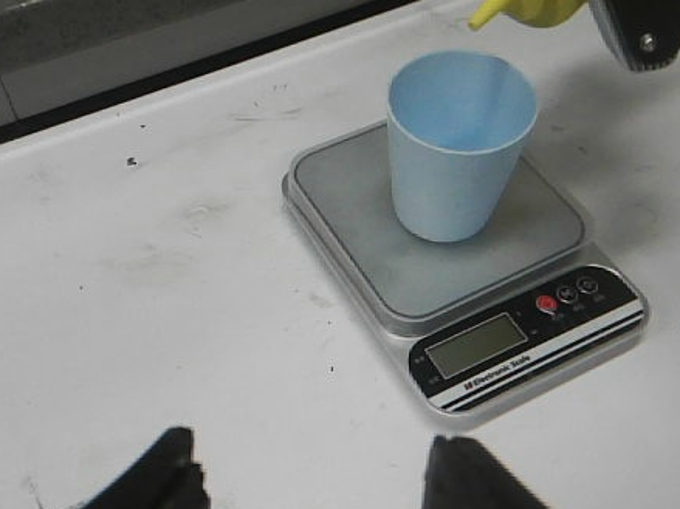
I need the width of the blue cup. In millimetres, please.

66

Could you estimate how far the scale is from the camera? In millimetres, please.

424

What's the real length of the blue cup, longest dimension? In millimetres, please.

99

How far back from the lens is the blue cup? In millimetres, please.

418

